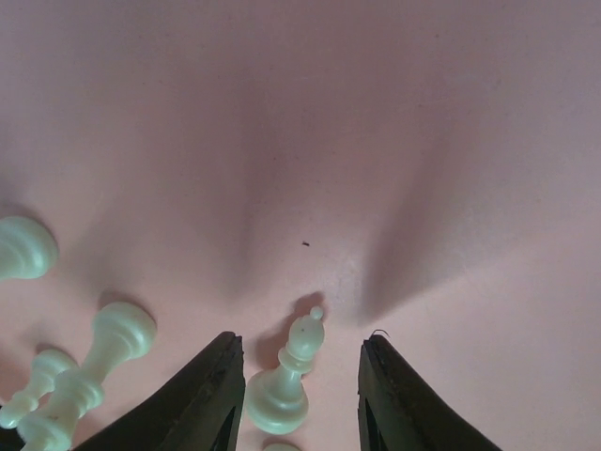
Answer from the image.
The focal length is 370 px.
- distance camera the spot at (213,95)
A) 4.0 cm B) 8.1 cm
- B
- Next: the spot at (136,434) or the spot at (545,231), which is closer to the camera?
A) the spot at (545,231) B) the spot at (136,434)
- B
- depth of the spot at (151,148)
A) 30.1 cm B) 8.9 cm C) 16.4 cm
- B
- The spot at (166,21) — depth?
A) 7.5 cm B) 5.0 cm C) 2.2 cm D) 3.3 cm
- A
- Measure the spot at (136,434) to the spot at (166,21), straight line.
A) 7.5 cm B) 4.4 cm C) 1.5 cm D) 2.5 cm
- A
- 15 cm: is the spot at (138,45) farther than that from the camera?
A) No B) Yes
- A
